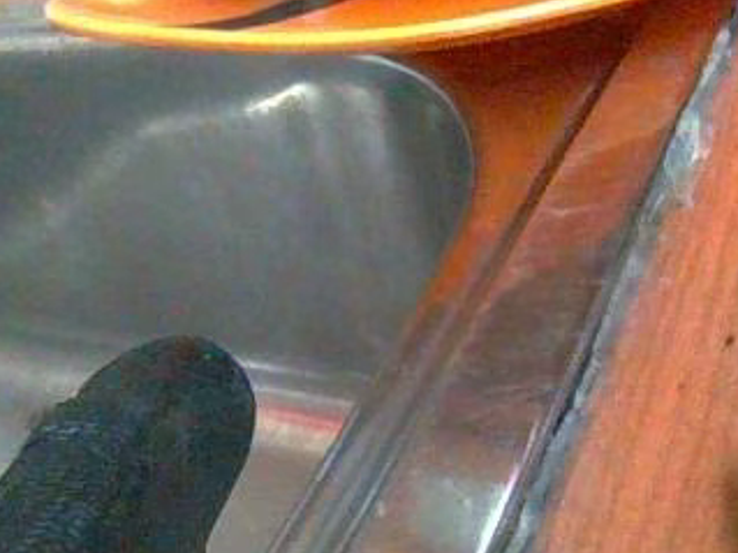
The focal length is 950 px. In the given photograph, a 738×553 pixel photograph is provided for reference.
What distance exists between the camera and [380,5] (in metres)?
0.230

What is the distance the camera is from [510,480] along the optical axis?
0.114 meters

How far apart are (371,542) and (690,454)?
4.1 centimetres

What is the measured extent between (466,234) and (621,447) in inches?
2.30

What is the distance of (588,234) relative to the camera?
0.500ft

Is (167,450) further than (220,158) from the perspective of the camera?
No

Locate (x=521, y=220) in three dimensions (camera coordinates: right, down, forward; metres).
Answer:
(0.027, -0.009, 0.163)

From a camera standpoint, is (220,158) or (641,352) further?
(220,158)

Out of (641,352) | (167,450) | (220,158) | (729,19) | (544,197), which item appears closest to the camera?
(167,450)

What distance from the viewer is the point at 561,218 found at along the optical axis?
158 millimetres

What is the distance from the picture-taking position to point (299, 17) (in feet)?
0.755

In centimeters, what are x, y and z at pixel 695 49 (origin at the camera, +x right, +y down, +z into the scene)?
(7.0, -4.8, 19.9)

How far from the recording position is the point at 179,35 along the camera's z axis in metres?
0.198

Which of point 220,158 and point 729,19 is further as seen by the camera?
point 220,158

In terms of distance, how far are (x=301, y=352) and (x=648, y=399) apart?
0.239 meters

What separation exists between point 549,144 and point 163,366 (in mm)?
117

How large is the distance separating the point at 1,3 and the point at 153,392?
338 millimetres

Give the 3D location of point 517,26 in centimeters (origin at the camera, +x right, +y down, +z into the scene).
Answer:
(2.9, -4.9, 18.7)

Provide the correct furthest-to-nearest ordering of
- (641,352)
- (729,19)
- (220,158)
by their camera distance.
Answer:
(220,158)
(729,19)
(641,352)

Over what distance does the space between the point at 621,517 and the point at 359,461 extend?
35mm

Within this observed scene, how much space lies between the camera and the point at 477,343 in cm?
13.7

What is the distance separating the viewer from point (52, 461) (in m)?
0.073

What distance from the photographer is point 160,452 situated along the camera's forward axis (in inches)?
3.11
